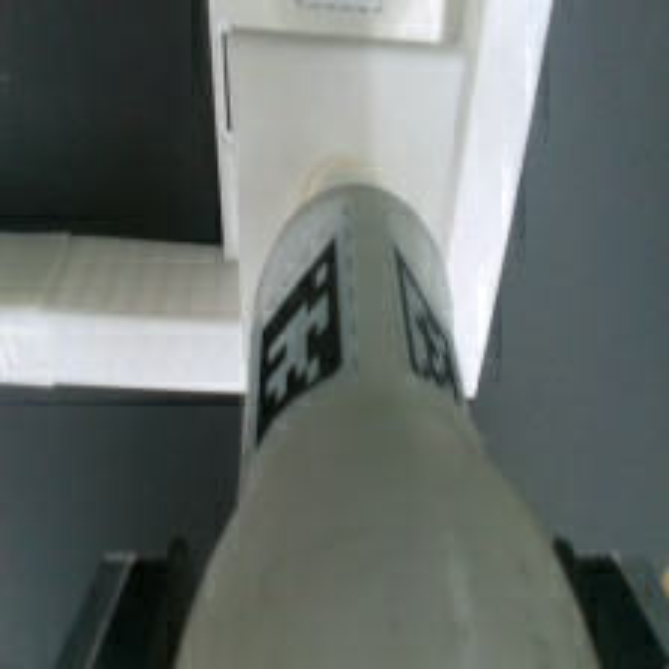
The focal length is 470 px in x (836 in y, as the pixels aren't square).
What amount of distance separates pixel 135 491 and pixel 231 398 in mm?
66

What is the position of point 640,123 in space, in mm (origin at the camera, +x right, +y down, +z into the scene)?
(120, -46, 188)

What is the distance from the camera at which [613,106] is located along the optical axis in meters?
0.185

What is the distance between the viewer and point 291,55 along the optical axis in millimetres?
111

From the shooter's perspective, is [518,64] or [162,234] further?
[162,234]

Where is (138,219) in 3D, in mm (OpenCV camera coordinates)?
(-83, -26, 197)

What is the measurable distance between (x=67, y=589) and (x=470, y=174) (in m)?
0.267

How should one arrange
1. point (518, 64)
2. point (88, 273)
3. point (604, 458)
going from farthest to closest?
1. point (604, 458)
2. point (88, 273)
3. point (518, 64)

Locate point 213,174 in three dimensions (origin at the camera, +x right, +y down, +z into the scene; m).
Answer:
(-0.051, -0.035, 0.191)

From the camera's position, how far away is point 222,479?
0.254 metres

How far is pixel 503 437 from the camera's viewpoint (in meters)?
0.248

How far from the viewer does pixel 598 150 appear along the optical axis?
19.2cm

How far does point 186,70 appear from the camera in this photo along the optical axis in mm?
175

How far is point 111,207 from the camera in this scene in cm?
19.5

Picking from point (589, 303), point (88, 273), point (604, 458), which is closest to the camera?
point (88, 273)

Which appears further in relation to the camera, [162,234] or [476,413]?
[476,413]

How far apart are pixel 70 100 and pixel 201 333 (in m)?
0.069

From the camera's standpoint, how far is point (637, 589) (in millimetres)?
81

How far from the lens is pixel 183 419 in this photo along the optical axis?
237mm

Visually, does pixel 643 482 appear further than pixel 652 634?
Yes

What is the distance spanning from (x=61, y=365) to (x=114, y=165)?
4.9 centimetres

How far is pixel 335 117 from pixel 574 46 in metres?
0.110

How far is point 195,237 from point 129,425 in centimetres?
7.6
